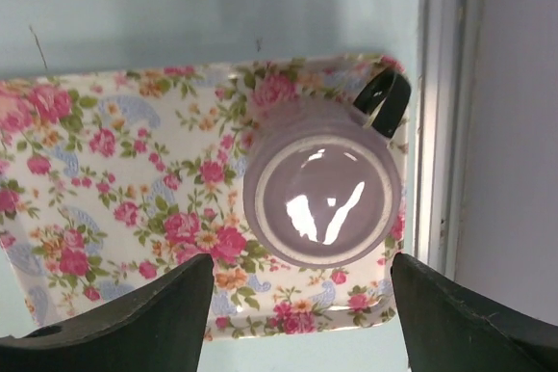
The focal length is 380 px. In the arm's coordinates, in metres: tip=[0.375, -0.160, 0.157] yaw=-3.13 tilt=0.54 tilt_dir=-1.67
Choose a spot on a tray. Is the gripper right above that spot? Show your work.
Tray: pixel (120, 166)
Where the gripper would land: (297, 217)
Gap right in the picture: about -0.122 m
Gap up in the picture: about 0.011 m
Picture right, in the arm's axes = (cos(yaw), sin(yaw)) = (cos(-3.13), sin(-3.13)) = (-1.000, -0.012)
Picture up, in the arm's axes = (-sin(yaw), cos(yaw)) = (0.012, -1.000)
Move = gap right * picture right + gap up * picture up = -0.122 * (-1.000, -0.012) + 0.011 * (0.012, -1.000) = (0.122, -0.010) m
New position = tip + move = (0.375, -0.160) + (0.122, -0.010) = (0.497, -0.170) m
Length of the move = sqrt(0.122^2 + (-0.010)^2) = 0.122 m
Lined up (within 0.02 m)? 0.122 >= 0.02, so no
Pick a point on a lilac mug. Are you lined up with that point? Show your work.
Lilac mug: pixel (323, 183)
Where the gripper would land: (297, 217)
Gap right in the picture: about 0.013 m
Gap up in the picture: about 0.018 m
Picture right, in the arm's axes = (cos(yaw), sin(yaw)) = (cos(-3.13), sin(-3.13)) = (-1.000, -0.012)
Picture up, in the arm's axes = (-sin(yaw), cos(yaw)) = (0.012, -1.000)
Move = gap right * picture right + gap up * picture up = 0.013 * (-1.000, -0.012) + 0.018 * (0.012, -1.000) = (-0.013, -0.018) m
New position = tip + move = (0.375, -0.160) + (-0.013, -0.018) = (0.362, -0.178) m
Length of the move = sqrt((-0.013)^2 + (-0.018)^2) = 0.022 m
Lined up (within 0.02 m)? 0.022 >= 0.02, so no
